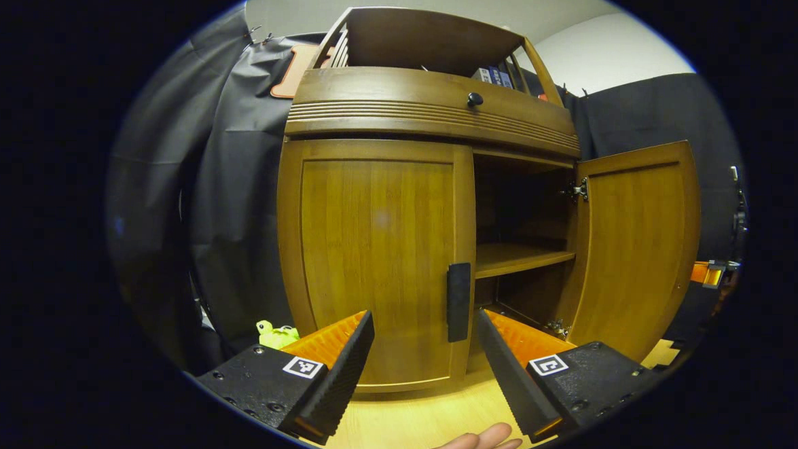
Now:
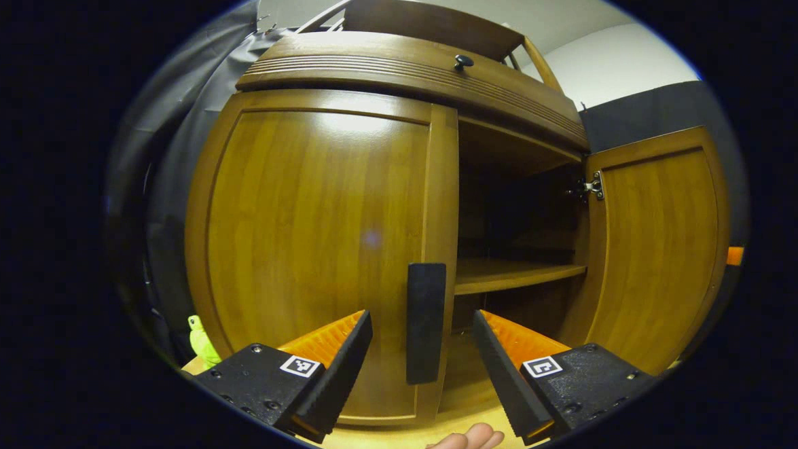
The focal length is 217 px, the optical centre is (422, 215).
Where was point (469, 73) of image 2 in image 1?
[479, 109]
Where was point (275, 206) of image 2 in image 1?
[356, 236]
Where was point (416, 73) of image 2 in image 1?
[437, 117]
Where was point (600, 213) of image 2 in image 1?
[585, 213]
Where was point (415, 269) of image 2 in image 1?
[452, 267]
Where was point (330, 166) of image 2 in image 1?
[390, 205]
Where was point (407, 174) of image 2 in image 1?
[441, 205]
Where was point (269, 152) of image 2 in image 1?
[341, 197]
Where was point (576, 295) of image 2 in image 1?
[568, 275]
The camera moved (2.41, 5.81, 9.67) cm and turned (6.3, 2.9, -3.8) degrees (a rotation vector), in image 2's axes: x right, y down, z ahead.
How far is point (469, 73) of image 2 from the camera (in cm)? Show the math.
Same point in image 1: (479, 109)
Lens distortion: too large to triangulate
Depth ≈ 22.5 cm
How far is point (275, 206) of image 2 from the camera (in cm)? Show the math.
Same point in image 1: (356, 236)
Lens distortion: too large to triangulate
Depth ≈ 14.7 cm
